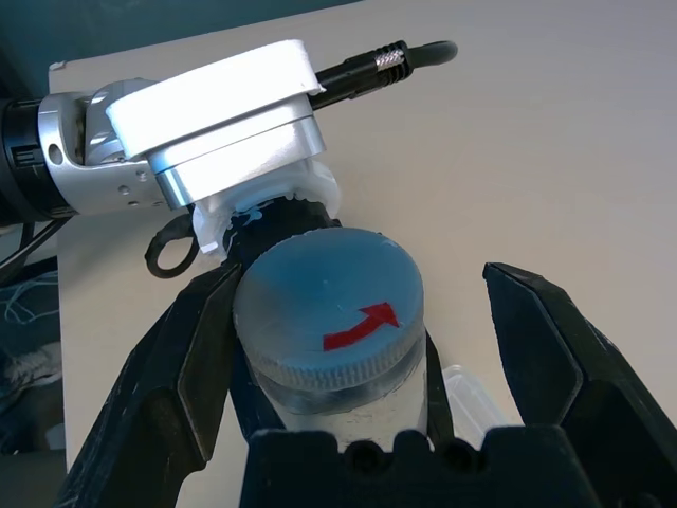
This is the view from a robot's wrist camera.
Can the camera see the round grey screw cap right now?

Yep.

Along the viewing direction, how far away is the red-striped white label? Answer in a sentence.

I can't spot any red-striped white label.

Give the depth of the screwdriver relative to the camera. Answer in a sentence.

I can't tell, because I don't see any screwdriver.

